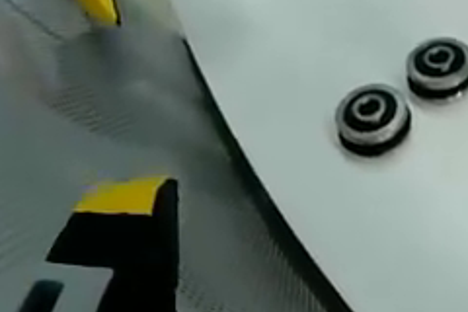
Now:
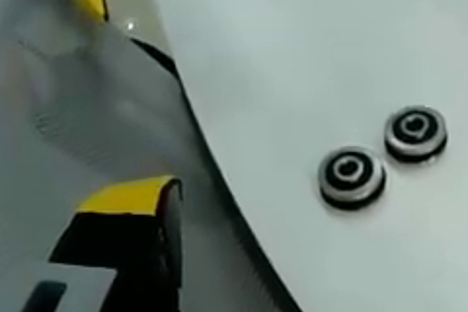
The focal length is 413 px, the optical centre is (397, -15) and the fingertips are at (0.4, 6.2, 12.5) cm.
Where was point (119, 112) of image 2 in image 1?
[132, 91]
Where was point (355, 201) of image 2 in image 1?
[377, 144]
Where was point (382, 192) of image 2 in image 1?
[407, 132]
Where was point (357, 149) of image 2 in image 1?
[379, 86]
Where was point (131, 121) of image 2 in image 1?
[144, 98]
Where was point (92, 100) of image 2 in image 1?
[103, 81]
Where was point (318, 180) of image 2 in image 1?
[336, 123]
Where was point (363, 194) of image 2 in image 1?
[386, 135]
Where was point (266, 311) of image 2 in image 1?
[289, 285]
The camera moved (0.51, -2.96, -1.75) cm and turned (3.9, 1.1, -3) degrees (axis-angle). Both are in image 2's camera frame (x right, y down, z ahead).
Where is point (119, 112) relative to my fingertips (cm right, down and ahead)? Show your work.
In image 1: (132, 91)
Lens distortion: too large to triangulate
Depth ≈ 25.7 cm
Right of the camera ≈ -21.5 cm
Down from the camera ≈ 9.8 cm
From the fingertips = (right, down, depth) - fingertips = (-21.5, 9.8, 25.7) - (0.4, 6.2, 12.5) = (-21.9, 3.6, 13.2) cm
If I closed now, would that point be between the fingertips? no
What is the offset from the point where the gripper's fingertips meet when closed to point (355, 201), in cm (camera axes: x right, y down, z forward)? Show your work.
In image 1: (377, 144)
Lens distortion: too large to triangulate
Depth ≈ 22.6 cm
Right of the camera ≈ -2.5 cm
Down from the camera ≈ 13.1 cm
From the fingertips = (right, down, depth) - fingertips = (-2.5, 13.1, 22.6) - (0.4, 6.2, 12.5) = (-2.9, 6.9, 10.1) cm
If I closed now, would that point be between the fingertips? no
